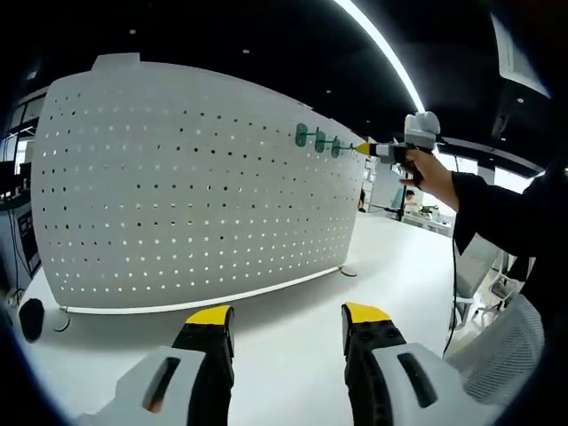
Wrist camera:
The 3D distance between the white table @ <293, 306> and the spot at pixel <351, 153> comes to 14.6 inches.
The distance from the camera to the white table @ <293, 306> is 13.0 inches.
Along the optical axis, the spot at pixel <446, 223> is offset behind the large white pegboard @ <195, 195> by 96.5 inches.
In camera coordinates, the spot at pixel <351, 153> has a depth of 16.6 inches.
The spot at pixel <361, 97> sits 109.7 inches from the camera.
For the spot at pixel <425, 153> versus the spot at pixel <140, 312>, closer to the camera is the spot at pixel <140, 312>.
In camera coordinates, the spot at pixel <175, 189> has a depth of 8.6 inches.
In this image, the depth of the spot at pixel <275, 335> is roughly 9.9 inches.
